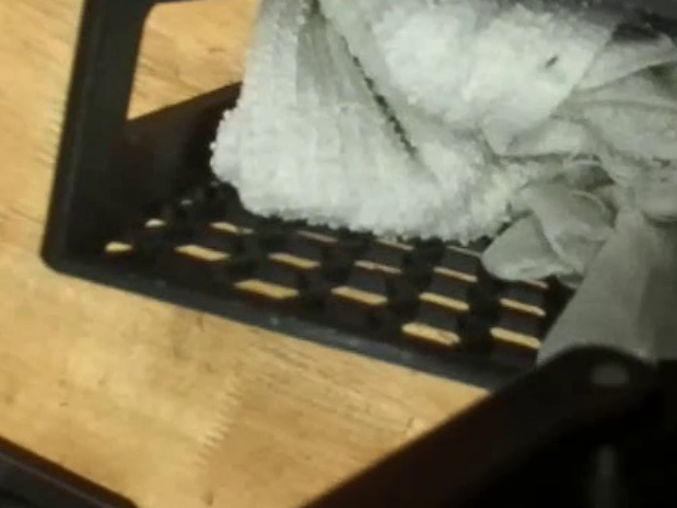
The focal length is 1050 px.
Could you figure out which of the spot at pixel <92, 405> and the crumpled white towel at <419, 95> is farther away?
Looks like the spot at pixel <92, 405>.
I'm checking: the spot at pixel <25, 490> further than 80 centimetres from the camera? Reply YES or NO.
NO
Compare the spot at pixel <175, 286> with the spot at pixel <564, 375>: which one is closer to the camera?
Pretty sure it's the spot at pixel <564, 375>.
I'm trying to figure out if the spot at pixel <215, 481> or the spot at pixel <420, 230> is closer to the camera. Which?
The spot at pixel <420, 230> sits closer.
